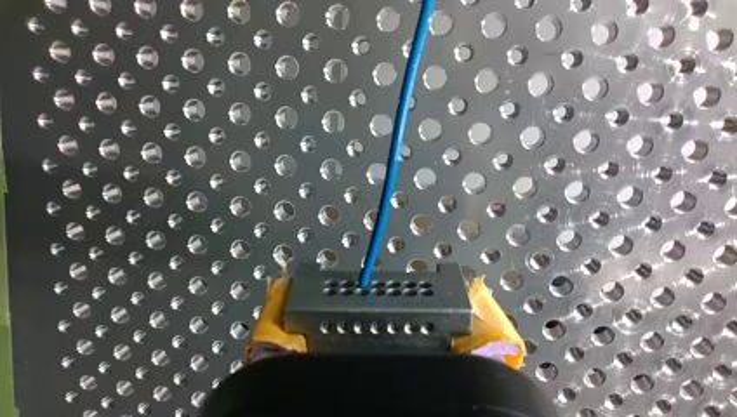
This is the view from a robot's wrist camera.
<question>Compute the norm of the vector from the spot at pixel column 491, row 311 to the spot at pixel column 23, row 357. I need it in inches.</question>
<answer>10.1 inches</answer>
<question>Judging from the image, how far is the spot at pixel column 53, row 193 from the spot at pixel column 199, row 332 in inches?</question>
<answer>3.6 inches</answer>
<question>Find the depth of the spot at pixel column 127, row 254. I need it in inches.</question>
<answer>9.7 inches</answer>
